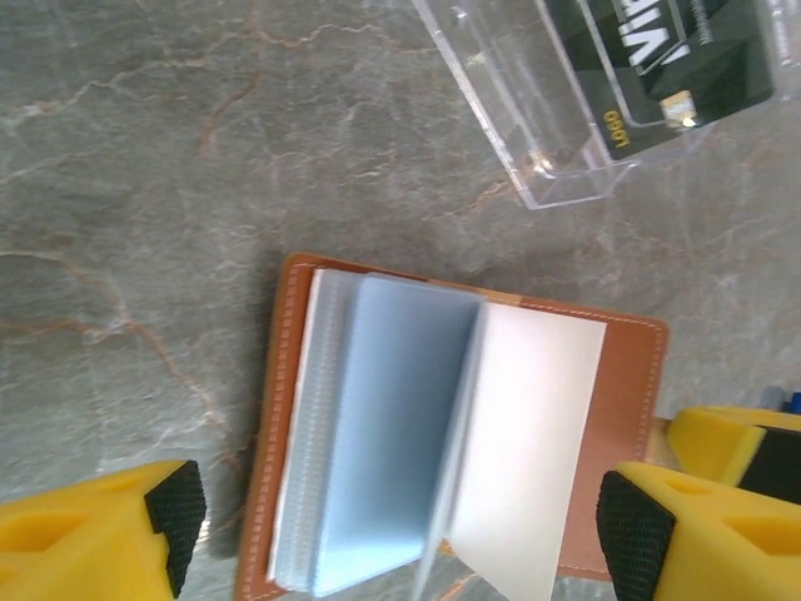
Prompt: Which direction, left or right, aligns the end effector with the black card at <676, 56>? Return JSON.
Response: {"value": "right"}

Prompt: Estimate the vertical offset, in the end effector's frame, from the end-effector axis to the black card at <676, 56>. In mm, please. Return JSON. Use signs: + is up.
Response: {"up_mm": 75}

Prompt: How far forward along the approach axis does the black card at <676, 56> sit relative to the gripper's fingertips in mm? Return JSON.
Response: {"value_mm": 117}

